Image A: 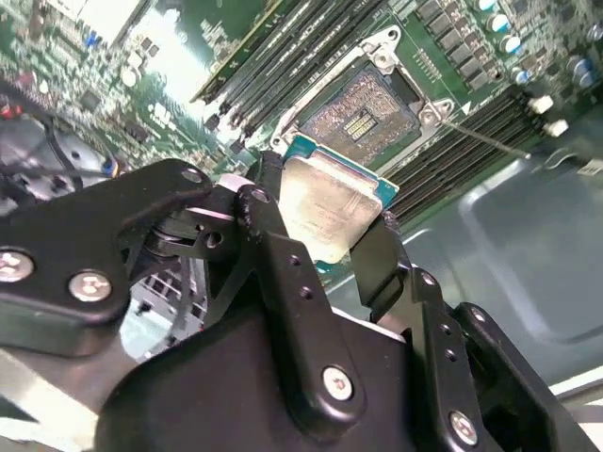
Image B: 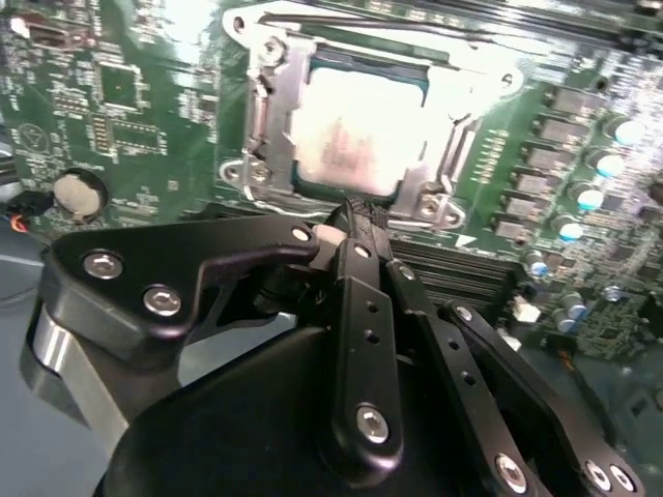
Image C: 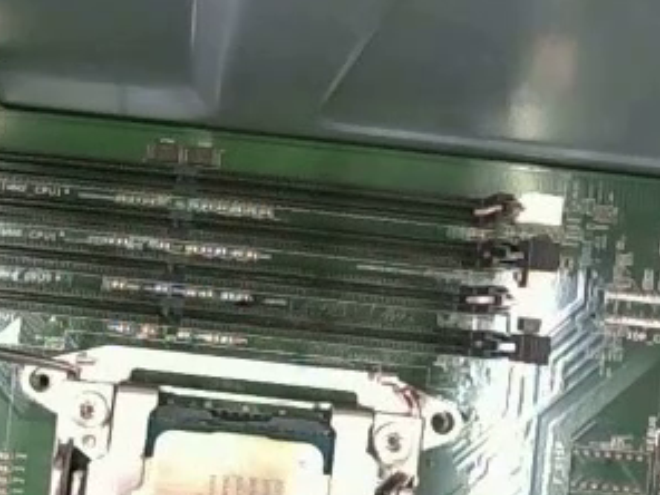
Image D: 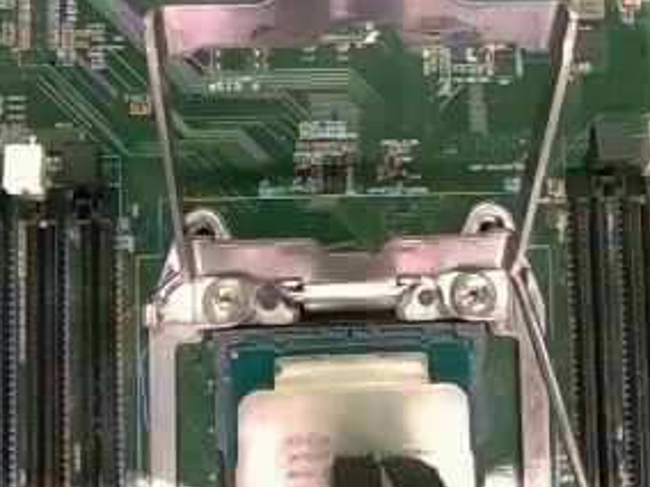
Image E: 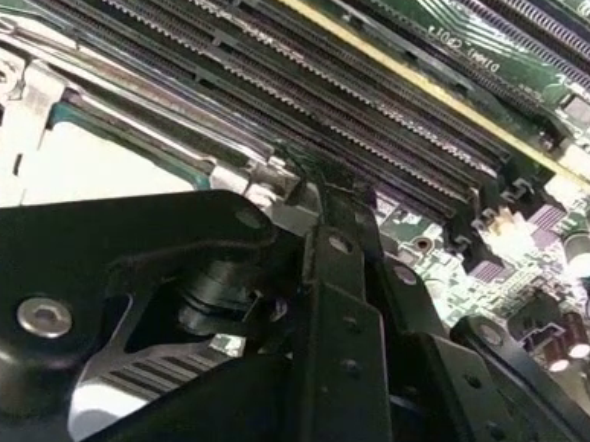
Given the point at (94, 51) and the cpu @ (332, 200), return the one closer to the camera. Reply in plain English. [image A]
The cpu @ (332, 200), I think.
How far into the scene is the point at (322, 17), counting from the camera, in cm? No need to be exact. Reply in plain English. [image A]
I'd say 21 centimetres.
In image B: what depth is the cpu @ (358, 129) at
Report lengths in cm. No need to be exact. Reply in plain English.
Depth: 15 centimetres.
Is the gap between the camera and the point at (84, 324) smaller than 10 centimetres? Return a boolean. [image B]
true
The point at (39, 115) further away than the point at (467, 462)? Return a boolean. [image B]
true
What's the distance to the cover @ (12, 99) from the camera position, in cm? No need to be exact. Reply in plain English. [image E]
About 15 centimetres from the camera.
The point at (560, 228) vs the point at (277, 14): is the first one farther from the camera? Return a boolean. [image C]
true
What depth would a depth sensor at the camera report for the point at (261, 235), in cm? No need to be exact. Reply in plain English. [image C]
Close to 21 centimetres.
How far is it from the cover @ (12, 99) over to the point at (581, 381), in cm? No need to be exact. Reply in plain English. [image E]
Around 17 centimetres.
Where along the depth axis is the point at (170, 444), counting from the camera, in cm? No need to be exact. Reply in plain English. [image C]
The point at (170, 444) sits about 19 centimetres away.
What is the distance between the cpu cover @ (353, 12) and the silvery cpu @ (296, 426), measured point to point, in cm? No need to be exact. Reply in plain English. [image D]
I'd say 8 centimetres.
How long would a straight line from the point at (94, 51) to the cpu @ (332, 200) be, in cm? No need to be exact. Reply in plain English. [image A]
Approximately 18 centimetres.
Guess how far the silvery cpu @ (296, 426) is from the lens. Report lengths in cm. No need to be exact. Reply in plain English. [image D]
Maybe 17 centimetres.
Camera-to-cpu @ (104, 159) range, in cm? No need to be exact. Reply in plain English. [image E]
I'd estimate 15 centimetres.
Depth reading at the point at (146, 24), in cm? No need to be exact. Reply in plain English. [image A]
Somewhere near 21 centimetres.
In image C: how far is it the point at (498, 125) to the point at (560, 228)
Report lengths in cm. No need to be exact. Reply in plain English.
Straight line: 4 centimetres.
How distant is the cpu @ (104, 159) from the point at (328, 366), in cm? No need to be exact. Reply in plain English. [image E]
My estimate is 10 centimetres.
